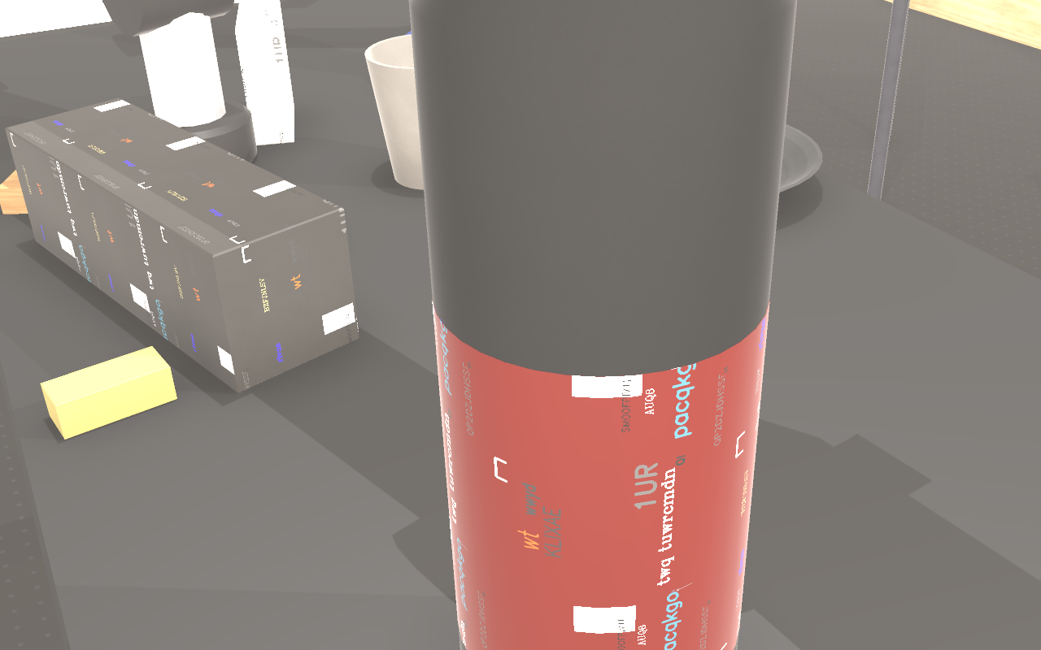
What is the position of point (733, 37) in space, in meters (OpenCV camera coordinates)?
(0.043, -0.058, 0.229)

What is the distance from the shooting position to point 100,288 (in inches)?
24.99

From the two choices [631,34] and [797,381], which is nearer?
[631,34]

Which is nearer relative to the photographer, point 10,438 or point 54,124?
point 54,124

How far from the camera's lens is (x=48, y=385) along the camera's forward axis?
519mm

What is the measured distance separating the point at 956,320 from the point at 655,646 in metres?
0.342

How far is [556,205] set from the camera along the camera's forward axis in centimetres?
24.2

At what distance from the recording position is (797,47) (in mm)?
3259

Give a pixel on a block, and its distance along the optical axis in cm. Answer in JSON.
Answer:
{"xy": [108, 392], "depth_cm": 51.7}

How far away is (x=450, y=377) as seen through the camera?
290 mm

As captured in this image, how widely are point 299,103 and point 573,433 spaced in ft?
2.250

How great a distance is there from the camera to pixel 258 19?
2.618ft

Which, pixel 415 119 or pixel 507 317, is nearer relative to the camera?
pixel 507 317

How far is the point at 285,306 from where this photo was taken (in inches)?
21.35

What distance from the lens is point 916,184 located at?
7.889ft

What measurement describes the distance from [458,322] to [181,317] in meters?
0.321

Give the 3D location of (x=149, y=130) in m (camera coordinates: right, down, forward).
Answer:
(-0.211, -0.111, 0.645)

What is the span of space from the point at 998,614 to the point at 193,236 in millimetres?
370
